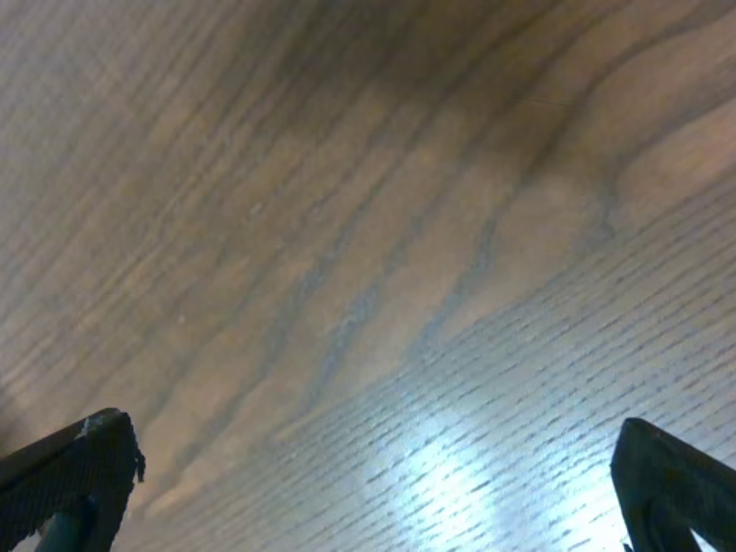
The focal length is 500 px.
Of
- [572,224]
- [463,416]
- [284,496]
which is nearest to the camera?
[572,224]

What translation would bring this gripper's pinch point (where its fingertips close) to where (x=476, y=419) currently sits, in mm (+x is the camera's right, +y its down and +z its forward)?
(38, 16, 79)

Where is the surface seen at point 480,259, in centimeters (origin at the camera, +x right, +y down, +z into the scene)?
(3.7, -0.5, 16.3)

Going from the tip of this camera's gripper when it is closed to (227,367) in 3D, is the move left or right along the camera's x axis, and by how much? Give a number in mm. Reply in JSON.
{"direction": "left", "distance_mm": 55}

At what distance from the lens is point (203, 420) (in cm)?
20.2

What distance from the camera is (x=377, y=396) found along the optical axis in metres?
0.18

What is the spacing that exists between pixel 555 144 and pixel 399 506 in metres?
0.14

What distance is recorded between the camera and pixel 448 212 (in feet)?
0.53

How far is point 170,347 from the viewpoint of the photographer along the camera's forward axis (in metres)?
0.20

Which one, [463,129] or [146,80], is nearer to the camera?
[463,129]

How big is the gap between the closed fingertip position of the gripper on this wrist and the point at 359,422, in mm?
92

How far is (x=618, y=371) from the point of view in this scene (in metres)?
0.16

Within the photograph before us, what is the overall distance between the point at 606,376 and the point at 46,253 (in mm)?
220

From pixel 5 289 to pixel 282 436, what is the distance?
0.455 ft

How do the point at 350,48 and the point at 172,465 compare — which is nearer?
the point at 350,48

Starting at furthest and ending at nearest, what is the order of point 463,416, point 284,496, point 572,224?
1. point 284,496
2. point 463,416
3. point 572,224

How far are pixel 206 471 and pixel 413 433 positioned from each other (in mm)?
91

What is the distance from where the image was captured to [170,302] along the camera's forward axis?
0.641 feet

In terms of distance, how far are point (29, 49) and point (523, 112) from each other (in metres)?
0.19

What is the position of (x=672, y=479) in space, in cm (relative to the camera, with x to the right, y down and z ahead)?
(4.6, 3.1, 7.4)

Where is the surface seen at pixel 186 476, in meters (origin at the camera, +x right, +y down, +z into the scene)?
(-0.077, 0.085, 0.210)

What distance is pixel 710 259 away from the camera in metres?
0.15

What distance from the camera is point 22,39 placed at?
0.19 m

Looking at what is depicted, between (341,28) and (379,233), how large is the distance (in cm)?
6.8

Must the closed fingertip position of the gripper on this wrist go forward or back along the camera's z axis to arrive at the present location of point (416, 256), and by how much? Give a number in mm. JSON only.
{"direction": "forward", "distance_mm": 73}

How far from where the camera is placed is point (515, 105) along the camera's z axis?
15.1 centimetres

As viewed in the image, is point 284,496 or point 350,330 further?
point 284,496
